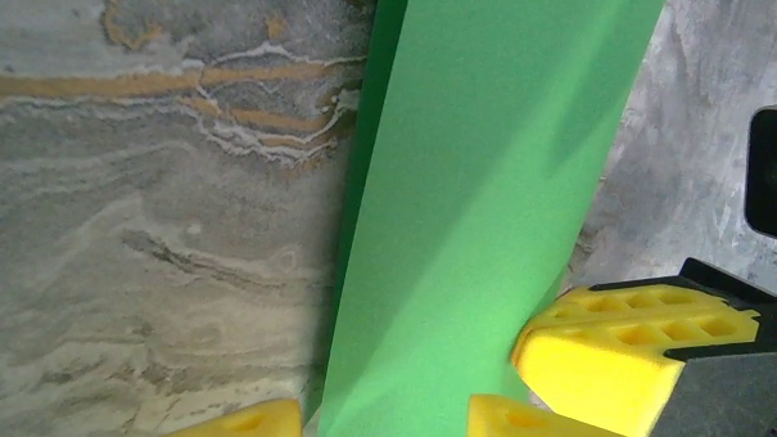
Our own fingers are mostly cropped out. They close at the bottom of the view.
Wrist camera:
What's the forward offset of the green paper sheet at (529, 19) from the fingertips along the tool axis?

39 mm

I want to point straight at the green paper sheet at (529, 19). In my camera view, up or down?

up

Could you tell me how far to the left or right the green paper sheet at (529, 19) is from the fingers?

right by 29 mm

